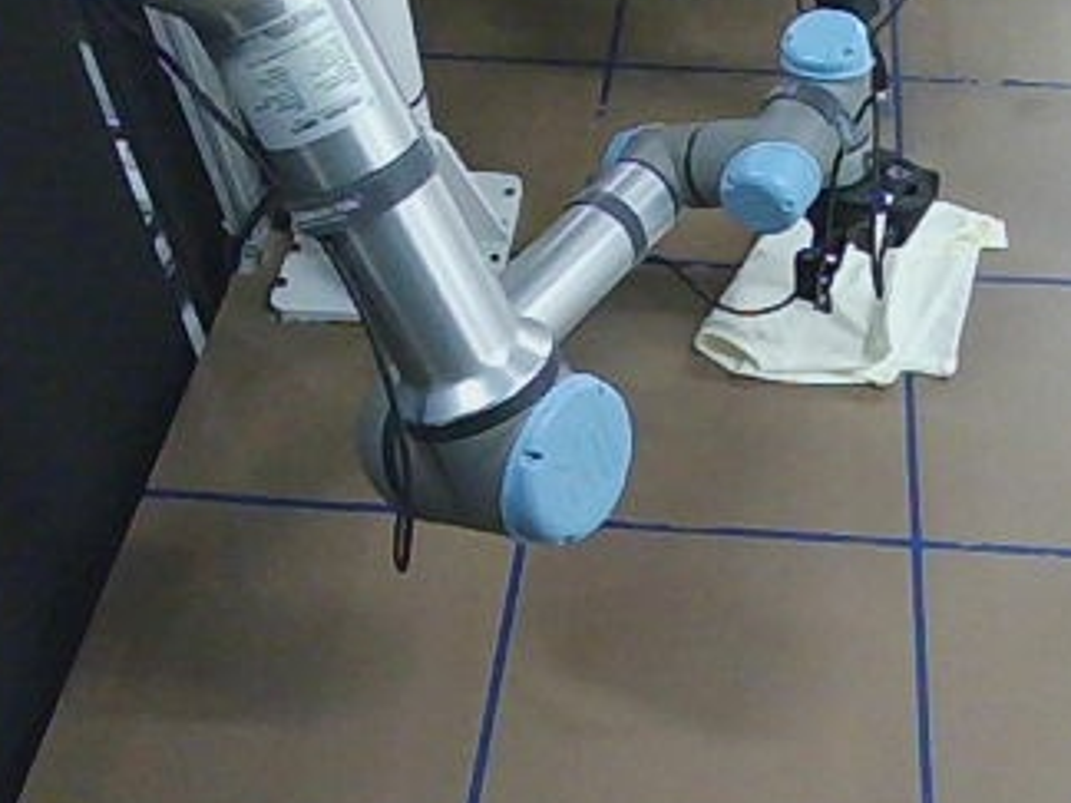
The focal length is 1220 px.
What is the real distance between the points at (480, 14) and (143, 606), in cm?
105.5
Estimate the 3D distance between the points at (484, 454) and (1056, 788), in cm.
60.5
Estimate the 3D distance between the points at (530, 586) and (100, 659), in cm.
40.7
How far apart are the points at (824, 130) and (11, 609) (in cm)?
84.8
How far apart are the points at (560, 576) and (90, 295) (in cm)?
54.1
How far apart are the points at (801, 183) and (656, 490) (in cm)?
36.8
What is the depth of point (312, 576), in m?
1.213
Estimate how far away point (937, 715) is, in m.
1.123
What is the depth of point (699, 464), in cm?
129.7
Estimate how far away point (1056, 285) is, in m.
1.455
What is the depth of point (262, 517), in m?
1.256
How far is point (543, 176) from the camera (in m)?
1.568
